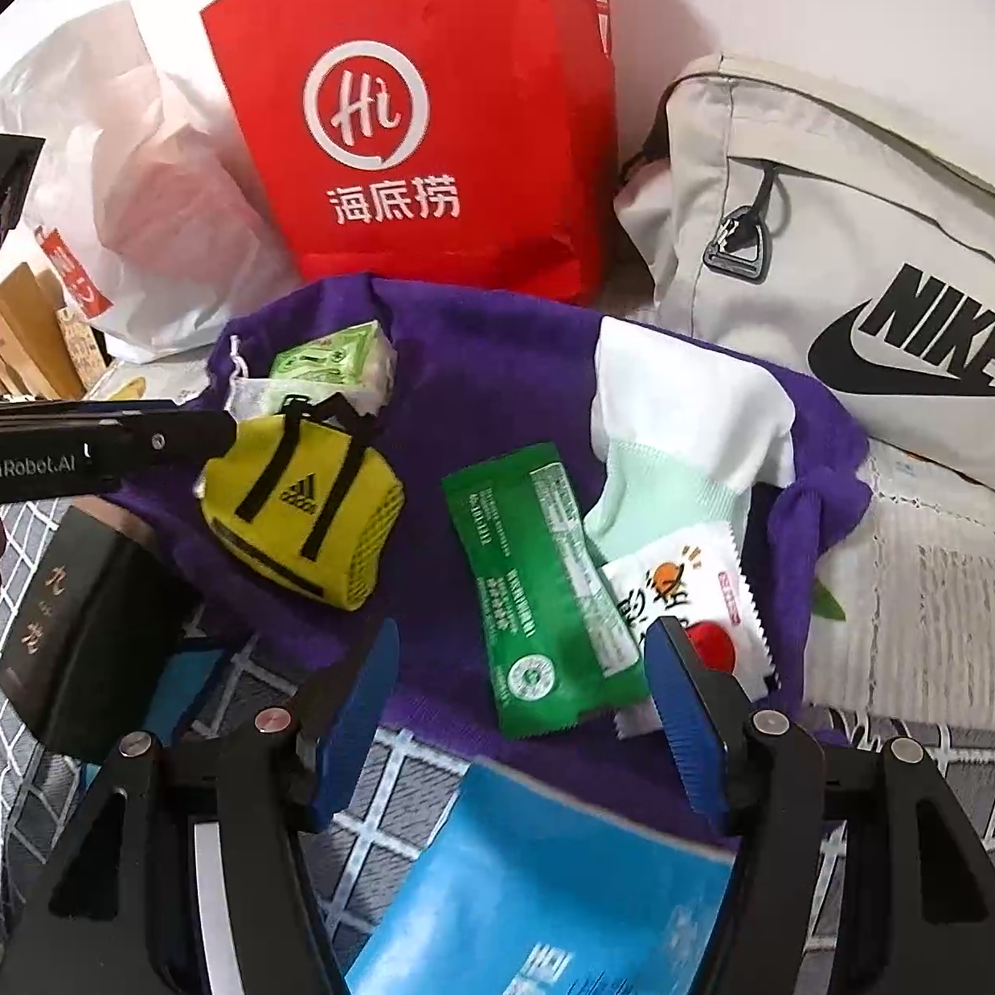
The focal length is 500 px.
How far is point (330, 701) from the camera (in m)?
0.08
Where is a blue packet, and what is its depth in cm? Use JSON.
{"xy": [544, 883], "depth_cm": 9.2}
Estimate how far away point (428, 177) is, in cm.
23.3
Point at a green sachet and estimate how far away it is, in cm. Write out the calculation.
Position in the image: (544, 586)
Opposite edges: (480, 604), (603, 574)
Size in the image = √((603 - 480)² + (604 - 574)²) = 127 px
Physical size ≈ 4.9 cm
Depth = focal length · physical size / size in the image = 500 · 4.9 / 127 = 19.3 cm
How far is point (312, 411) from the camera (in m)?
0.23
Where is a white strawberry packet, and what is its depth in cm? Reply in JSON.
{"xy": [689, 602], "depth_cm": 15.3}
